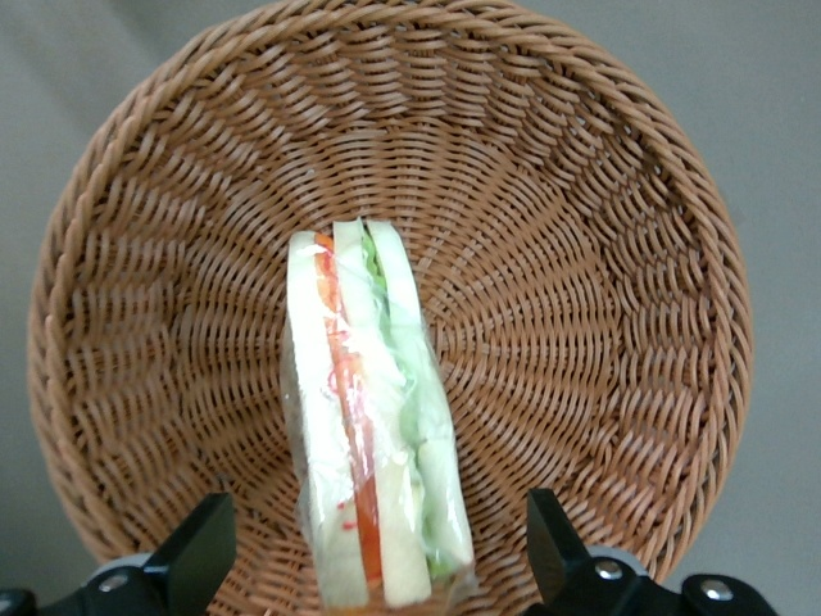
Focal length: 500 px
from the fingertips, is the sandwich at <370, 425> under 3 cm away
yes

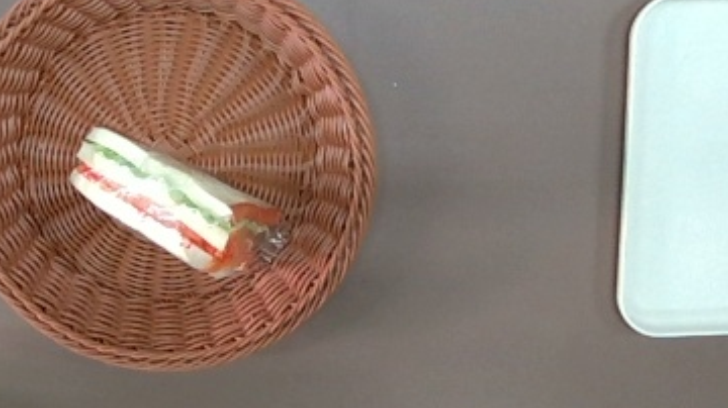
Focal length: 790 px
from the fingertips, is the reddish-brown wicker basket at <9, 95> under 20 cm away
no

